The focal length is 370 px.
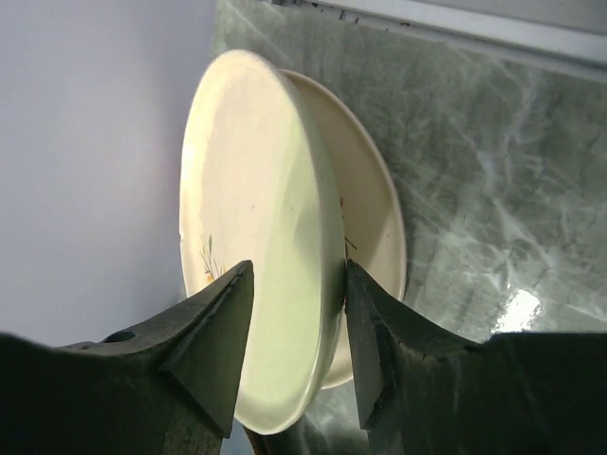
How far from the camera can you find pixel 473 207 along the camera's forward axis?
16.6cm

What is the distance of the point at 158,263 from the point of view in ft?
1.139

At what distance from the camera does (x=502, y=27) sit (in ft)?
0.491

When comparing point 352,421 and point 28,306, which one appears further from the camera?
point 28,306

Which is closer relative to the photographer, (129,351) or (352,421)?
(129,351)

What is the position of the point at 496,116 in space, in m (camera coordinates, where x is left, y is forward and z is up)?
(-0.077, 0.153, 0.045)

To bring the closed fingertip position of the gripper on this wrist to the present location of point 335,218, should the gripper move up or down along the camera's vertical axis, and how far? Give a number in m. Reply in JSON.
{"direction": "up", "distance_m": 0.021}

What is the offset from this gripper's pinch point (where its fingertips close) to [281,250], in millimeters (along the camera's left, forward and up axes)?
(11, 57, 5)

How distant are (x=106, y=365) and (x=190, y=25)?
273 millimetres

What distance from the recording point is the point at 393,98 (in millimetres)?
183

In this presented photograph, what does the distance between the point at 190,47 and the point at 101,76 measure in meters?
0.065

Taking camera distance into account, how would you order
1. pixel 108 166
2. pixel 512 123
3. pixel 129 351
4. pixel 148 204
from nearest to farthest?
1. pixel 129 351
2. pixel 512 123
3. pixel 108 166
4. pixel 148 204

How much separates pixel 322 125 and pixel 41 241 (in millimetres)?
217

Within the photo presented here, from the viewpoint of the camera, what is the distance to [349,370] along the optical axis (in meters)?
0.219

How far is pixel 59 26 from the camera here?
0.210 meters

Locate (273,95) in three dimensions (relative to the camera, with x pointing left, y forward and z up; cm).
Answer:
(1.9, 18.8, 6.6)

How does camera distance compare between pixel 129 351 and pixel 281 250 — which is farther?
pixel 281 250

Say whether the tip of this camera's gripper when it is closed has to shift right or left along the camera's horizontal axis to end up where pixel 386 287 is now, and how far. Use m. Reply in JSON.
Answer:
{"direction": "right", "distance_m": 0.044}

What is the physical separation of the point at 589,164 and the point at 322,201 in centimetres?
9.9

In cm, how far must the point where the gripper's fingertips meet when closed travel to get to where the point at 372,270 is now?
6.1

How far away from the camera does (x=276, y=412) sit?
0.202m

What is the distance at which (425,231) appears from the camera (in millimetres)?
183

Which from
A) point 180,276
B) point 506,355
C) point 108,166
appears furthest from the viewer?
point 180,276

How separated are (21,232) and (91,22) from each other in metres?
0.145

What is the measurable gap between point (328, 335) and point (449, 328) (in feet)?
0.245

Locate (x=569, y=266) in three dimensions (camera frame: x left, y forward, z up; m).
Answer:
(-0.102, 0.145, -0.016)

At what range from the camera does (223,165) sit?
0.254 meters
